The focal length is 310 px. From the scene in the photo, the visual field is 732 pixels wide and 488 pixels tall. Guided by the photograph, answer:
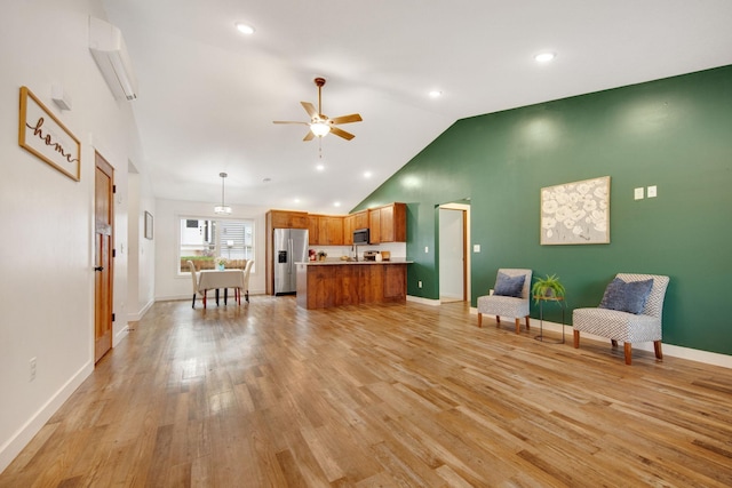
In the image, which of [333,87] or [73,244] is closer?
[73,244]

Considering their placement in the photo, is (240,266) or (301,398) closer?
(301,398)

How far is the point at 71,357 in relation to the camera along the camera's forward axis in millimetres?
2381

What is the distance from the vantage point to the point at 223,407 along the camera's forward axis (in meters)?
2.13

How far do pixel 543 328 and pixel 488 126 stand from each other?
3.31 metres

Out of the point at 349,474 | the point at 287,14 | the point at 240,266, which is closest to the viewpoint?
the point at 349,474

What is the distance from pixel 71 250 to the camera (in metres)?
2.37

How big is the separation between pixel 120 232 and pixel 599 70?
234 inches

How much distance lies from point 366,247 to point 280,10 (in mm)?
6394

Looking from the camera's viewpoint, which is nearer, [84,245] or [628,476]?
[628,476]

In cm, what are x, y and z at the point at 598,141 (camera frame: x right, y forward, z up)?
(290, 388, 128)

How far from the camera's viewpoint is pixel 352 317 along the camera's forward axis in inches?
208

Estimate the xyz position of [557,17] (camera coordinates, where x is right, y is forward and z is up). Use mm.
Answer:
(1598, 2598, 1889)

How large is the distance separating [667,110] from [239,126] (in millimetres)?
5583

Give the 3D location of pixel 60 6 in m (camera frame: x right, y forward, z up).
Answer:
(-2.12, 2.15, 1.65)

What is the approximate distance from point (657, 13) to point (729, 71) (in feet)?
4.34

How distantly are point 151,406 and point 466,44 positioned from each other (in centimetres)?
405

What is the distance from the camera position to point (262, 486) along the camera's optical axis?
1.39 meters

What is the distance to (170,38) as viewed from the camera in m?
3.29

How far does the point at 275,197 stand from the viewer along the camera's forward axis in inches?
324

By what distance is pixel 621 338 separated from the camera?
9.86 ft

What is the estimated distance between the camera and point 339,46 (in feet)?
10.7

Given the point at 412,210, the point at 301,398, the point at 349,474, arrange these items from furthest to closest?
1. the point at 412,210
2. the point at 301,398
3. the point at 349,474
